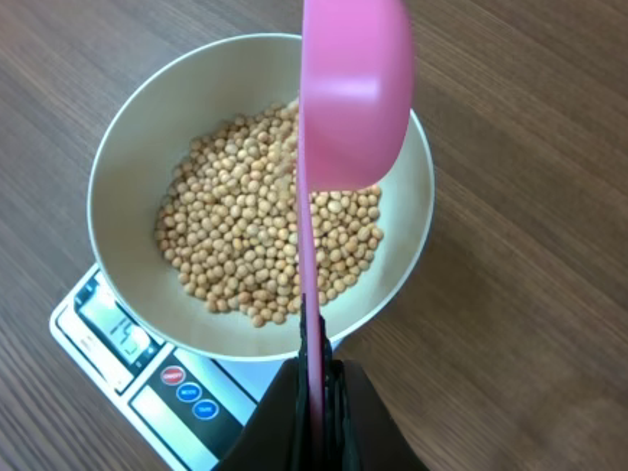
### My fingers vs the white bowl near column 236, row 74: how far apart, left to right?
Roughly 5.1 cm left.

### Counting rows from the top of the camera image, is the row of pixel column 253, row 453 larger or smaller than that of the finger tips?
The row number is larger for pixel column 253, row 453.

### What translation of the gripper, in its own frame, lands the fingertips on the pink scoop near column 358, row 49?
Shift 0.8 cm right, 6.0 cm up and 4.4 cm forward.

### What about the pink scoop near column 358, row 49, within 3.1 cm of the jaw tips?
Nope.

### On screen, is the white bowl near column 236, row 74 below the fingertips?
Nope.

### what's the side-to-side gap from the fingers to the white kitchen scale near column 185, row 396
I'd say 8.2 cm left.

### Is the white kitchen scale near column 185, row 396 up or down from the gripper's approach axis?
You'd move down.

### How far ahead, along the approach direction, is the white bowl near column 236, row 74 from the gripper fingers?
Close to 20.6 cm.

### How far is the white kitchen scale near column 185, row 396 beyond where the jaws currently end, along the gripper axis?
13.3 cm forward.

